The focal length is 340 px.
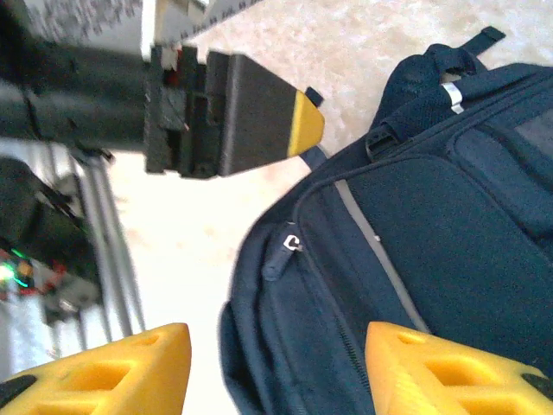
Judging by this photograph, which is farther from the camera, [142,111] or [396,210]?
[396,210]

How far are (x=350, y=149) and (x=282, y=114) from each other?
7.24 inches

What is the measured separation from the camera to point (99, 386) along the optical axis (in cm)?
7.1

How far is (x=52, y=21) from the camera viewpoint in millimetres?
507

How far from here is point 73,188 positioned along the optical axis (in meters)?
0.451

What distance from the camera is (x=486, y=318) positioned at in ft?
0.721

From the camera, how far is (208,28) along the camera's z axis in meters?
0.547

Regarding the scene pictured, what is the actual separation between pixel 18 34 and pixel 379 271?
0.239 meters

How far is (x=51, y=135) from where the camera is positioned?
0.175 metres

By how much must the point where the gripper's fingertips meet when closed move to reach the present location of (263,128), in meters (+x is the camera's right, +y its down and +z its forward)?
(-0.008, -0.077, 0.079)

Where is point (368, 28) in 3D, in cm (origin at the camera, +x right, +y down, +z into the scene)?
(12.8, -25.5, 47.2)

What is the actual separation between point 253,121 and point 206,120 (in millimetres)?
24

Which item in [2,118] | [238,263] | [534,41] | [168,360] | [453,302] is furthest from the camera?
[534,41]

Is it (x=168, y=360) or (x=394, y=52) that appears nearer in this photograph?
(x=168, y=360)

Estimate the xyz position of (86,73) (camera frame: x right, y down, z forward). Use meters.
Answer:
(-0.094, -0.068, 0.166)

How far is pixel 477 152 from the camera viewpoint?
28.5 cm

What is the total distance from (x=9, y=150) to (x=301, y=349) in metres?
0.559

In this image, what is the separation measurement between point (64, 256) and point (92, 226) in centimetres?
4.8

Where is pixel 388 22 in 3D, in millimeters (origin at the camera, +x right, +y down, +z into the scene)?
(155, -261, 468)

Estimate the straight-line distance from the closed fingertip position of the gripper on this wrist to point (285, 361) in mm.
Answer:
155

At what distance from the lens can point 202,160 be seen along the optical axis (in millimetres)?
176

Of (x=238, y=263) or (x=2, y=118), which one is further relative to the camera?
(x=238, y=263)

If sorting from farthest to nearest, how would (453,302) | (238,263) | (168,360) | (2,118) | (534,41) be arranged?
(534,41) > (238,263) > (453,302) > (2,118) > (168,360)

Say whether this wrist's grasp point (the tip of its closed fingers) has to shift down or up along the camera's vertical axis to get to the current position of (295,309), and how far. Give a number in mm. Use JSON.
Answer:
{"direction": "down", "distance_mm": 35}

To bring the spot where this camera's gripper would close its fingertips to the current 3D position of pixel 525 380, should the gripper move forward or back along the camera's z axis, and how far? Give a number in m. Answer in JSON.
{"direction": "back", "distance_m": 0.031}

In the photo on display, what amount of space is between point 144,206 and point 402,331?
396mm

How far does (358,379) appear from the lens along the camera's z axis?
206 mm
